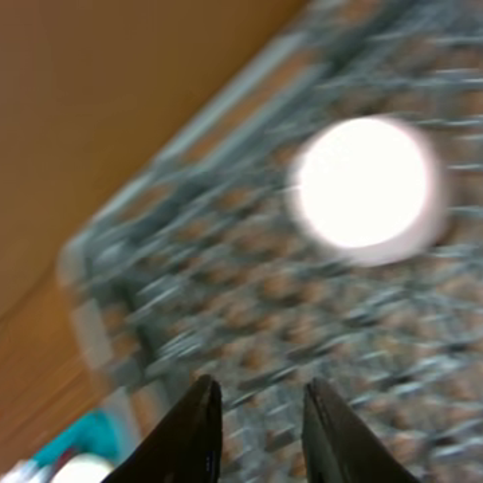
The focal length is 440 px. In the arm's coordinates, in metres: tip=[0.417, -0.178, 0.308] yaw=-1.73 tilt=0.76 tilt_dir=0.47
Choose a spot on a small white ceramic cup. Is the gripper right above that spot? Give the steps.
Small white ceramic cup: pixel (366, 193)
Spot straight below the gripper: (442, 337)
Error right in the picture ~ -0.034 m
Error up in the picture ~ 0.104 m
Picture right, in the arm's axes = (cos(yaw), sin(yaw)) = (cos(-1.73), sin(-1.73)) = (-0.159, -0.987)
Picture up, in the arm's axes = (-sin(yaw), cos(yaw)) = (0.987, -0.159)
Move = error right * picture right + error up * picture up = -0.034 * (-0.159, -0.987) + 0.104 * (0.987, -0.159) = (0.108, 0.017) m
New position = tip + move = (0.417, -0.178) + (0.108, 0.017) = (0.525, -0.161) m
Distance to move = sqrt(0.108**2 + 0.017**2) = 0.109 m
Lined up (within 0.02 m)? 0.109 >= 0.02, so no
